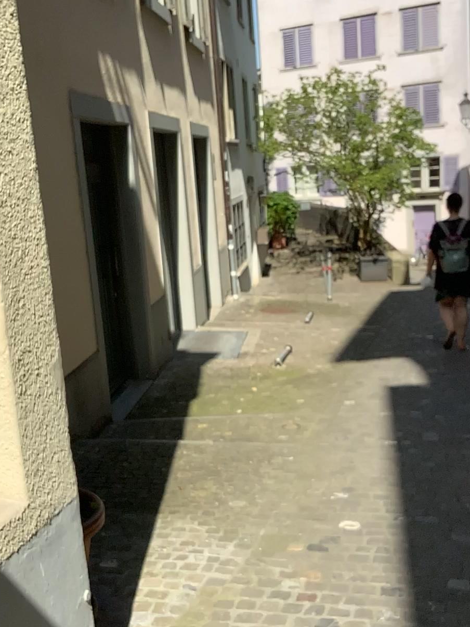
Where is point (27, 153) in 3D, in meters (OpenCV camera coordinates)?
(-0.53, -0.41, 2.14)

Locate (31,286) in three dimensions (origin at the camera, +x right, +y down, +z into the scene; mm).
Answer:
(-528, -71, 2182)

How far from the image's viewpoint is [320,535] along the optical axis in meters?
3.85

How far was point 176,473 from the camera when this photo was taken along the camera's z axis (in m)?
4.96

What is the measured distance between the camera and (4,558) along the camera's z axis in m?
2.01

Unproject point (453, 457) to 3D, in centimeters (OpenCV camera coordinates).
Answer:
(130, 86, 494)

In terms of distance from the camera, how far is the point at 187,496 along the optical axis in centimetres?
451

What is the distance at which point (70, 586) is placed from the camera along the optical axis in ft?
7.67

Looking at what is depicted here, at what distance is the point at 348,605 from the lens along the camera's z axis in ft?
10.3

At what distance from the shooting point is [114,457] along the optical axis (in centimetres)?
494

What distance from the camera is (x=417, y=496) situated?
4300 millimetres

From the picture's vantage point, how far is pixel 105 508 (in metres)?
4.12
